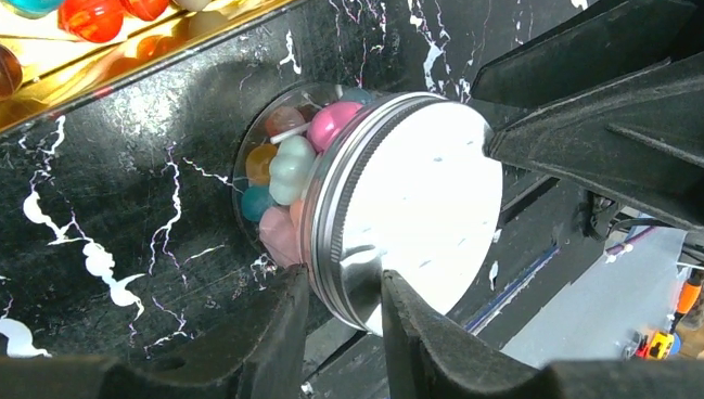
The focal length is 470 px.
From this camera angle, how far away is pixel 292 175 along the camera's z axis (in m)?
0.155

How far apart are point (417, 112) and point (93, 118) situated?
0.098 meters

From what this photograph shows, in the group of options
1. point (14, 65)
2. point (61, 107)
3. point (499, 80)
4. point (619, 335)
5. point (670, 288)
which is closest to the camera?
point (14, 65)

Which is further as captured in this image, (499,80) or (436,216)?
(499,80)

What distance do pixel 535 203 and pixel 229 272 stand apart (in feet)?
0.833

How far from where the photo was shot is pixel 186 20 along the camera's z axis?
0.146 metres

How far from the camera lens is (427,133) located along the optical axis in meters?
0.147

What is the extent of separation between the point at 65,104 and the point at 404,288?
0.110 meters

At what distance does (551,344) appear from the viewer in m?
0.465

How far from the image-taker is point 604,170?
0.543ft

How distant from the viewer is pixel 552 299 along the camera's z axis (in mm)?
428

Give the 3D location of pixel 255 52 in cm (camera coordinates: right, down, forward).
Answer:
(-3.5, -5.3, 17.2)

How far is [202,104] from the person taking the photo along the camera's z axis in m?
0.164

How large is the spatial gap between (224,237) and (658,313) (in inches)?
31.41

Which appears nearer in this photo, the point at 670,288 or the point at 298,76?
the point at 298,76

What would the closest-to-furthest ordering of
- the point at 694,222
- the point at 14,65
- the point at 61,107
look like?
the point at 14,65, the point at 61,107, the point at 694,222

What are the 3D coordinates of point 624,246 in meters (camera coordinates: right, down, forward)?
(0.296, 0.051, 0.506)

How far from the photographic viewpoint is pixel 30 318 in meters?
0.147

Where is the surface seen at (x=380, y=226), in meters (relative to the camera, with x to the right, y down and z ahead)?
(0.009, 0.008, 0.143)

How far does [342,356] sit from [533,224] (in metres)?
0.191

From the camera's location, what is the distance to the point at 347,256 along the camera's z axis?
136 millimetres

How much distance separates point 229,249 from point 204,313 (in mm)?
29
